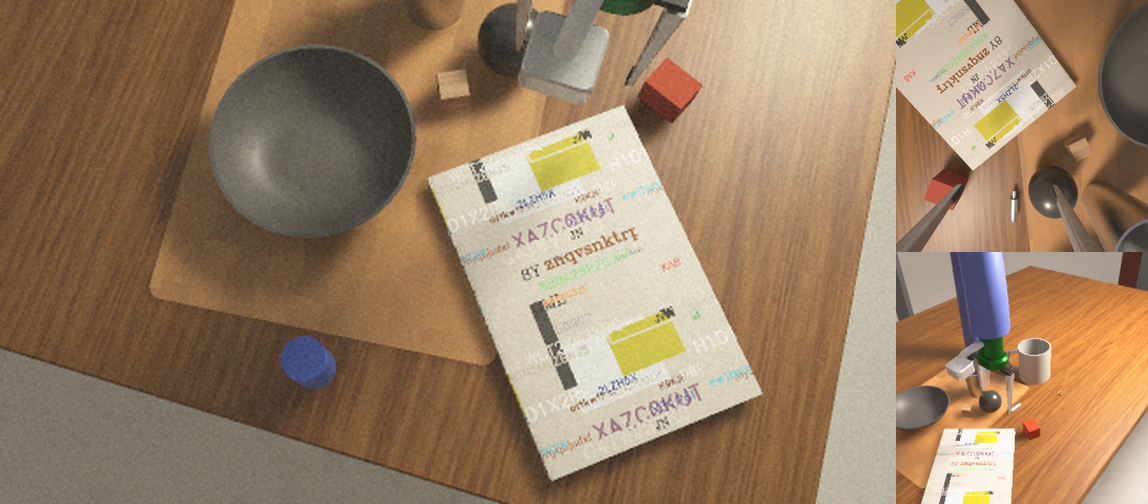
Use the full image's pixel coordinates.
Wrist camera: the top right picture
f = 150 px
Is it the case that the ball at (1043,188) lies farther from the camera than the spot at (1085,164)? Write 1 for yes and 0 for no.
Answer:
0
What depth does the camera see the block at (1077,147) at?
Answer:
17.4cm.
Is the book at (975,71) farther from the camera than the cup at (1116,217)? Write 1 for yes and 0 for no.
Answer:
1
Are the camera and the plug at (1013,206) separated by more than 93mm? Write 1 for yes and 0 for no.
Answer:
1
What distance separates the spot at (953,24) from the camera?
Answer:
16.3cm.
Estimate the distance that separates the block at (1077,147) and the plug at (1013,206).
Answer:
11.3cm.
